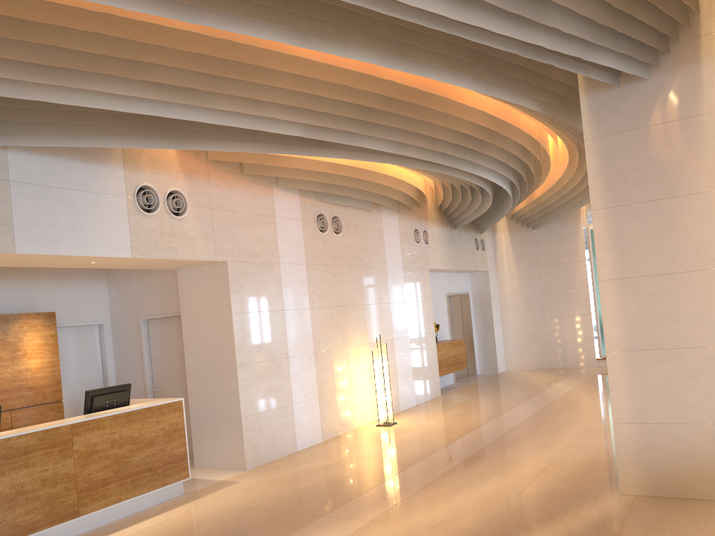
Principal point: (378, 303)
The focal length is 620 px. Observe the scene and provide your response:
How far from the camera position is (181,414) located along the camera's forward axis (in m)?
6.84

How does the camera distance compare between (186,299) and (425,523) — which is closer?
(425,523)

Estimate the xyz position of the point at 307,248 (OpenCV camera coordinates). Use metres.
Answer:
(-1.05, -0.81, 9.12)

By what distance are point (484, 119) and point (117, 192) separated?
13.6 feet

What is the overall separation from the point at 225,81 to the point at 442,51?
1765 mm

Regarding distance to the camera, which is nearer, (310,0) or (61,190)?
(310,0)

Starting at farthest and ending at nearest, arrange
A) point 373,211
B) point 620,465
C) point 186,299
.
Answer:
point 373,211
point 186,299
point 620,465

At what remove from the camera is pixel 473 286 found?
15.9 meters

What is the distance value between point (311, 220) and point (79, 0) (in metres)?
5.41

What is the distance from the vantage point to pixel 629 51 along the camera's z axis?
4794mm

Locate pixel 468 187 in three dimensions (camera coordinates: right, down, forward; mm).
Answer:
(1507, -1950, 10375)

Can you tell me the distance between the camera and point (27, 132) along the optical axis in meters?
5.27

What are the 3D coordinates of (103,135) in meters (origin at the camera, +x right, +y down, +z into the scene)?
(-2.45, -1.50, 5.51)

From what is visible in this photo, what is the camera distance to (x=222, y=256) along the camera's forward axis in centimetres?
760

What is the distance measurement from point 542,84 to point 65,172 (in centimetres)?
452

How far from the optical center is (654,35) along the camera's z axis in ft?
16.1

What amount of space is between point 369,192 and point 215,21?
22.4ft

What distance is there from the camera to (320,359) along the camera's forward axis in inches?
360

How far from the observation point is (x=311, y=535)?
201 inches

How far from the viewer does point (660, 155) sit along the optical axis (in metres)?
5.16

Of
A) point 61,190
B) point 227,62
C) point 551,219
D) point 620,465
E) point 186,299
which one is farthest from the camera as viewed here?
point 551,219

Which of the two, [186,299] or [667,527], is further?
[186,299]

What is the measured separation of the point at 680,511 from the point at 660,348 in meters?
1.30
